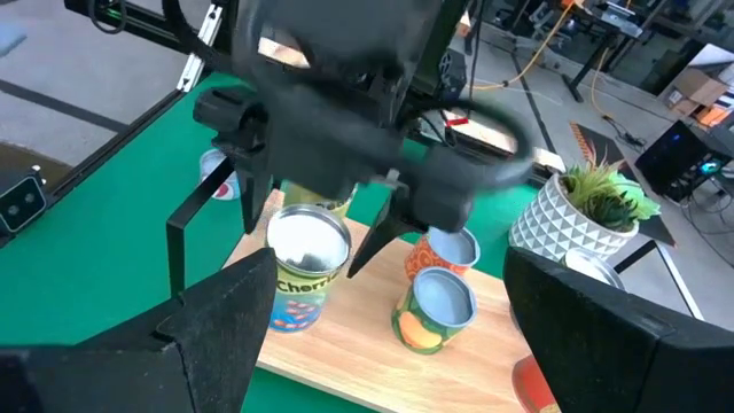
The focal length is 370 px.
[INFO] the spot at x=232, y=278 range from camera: 0.08 m.
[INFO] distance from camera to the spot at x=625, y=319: 0.06 m.
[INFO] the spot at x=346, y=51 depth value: 0.14 m.
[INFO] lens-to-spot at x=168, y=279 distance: 0.37 m.
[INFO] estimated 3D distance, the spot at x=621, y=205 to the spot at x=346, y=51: 0.47 m.
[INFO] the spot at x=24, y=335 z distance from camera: 0.30 m.
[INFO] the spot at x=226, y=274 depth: 0.09 m.
